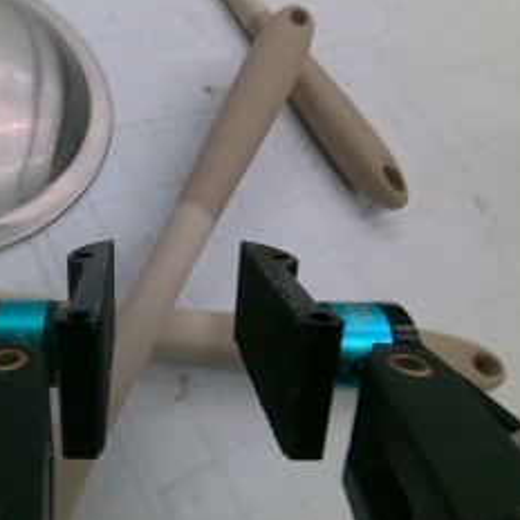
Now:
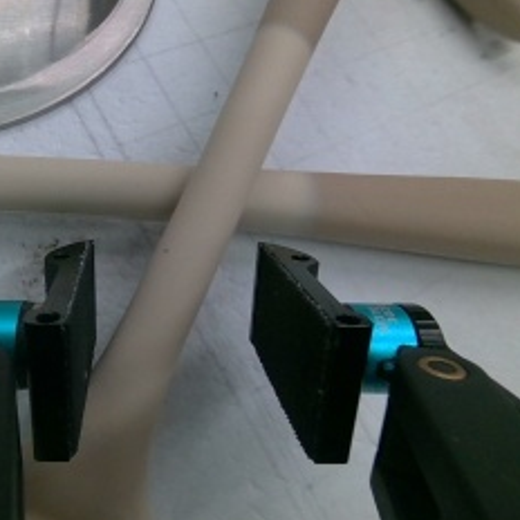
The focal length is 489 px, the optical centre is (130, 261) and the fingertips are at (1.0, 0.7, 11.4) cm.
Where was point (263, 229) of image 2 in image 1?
[173, 355]
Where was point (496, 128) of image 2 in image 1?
[369, 275]
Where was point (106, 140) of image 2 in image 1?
[55, 272]
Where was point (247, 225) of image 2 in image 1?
[160, 351]
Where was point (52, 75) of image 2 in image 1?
[17, 216]
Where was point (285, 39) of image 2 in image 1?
[194, 214]
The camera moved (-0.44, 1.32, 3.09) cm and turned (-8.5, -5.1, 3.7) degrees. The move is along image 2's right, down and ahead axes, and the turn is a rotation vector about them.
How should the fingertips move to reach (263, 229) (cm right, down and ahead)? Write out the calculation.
Same point in image 1: (173, 355)
Lens distortion: small
Corrected for the turn = (173, 355) rotated by (8.5, 5.1, -3.7) degrees = (220, 278)
Parallax in y = 278 − 229 = 49 px
Pixels from centre = 278 − 261 = 17 px
Depth = (focal length × move down − pixels from centre × move ahead) ÷ parallax = (489 × 1.32 − 17 × 3.09) ÷ 49 = (645.48 − 52.53) ÷ 49 = 592.95 ÷ 49 = 12.1 cm
Right of the camera = (x − centre x) × depth ÷ focal length = (263 − 130) × 12.1 ÷ 489 = 3.3 cm
Down from the camera = (y − centre y) × depth ÷ focal length = (229 − 261) × 12.1 ÷ 489 = -0.8 cm
Offset = (right, down, depth) − fingertips = (3.3, -0.8, 12.1) − (1.0, 0.7, 11.4) = (2.3, -1.5, 0.7) cm
If I closed now, would that point be between the fingertips? maybe
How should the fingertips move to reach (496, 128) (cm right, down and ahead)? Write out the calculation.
Same point in image 1: (369, 275)
Lens distortion: small
Corrected for the turn = (369, 275) rotated by (8.5, 5.1, -3.7) degrees = (426, 183)
Parallax in x = 426 − 496 = -70 px
Pixels from centre = 426 − 130 = 296 px
Depth = (focal length × move right − pixels from centre × move ahead) ÷ parallax = (489 × (-0.44) − 296 × 3.09) ÷ (-70) = (-215.16 − 914.64) ÷ (-70) = -1129.8 ÷ (-70) = 16.1 cm
Right of the camera ≈ 12.2 cm
Down from the camera ≈ -4.4 cm
Offset = (right, down, depth) − fingertips = (12.2, -4.4, 16.1) − (1.0, 0.7, 11.4) = (11.2, -5.1, 4.7) cm
If I closed now, would that point be between the fingertips? no
